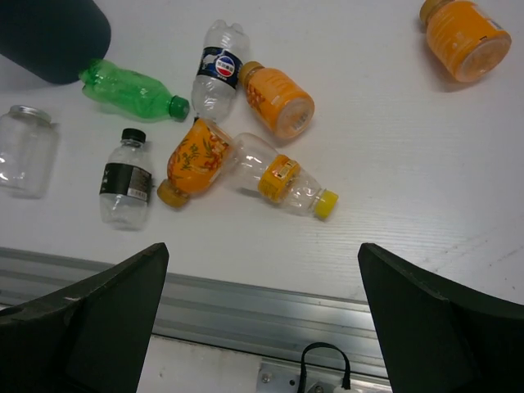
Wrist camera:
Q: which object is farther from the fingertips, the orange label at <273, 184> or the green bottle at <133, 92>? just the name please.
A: green bottle
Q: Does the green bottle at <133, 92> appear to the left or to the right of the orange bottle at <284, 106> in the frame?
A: left
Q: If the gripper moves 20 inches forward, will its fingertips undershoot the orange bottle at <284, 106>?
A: No
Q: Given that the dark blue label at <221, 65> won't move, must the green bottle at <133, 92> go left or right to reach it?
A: right
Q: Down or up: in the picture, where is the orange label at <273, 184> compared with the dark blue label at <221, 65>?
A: down
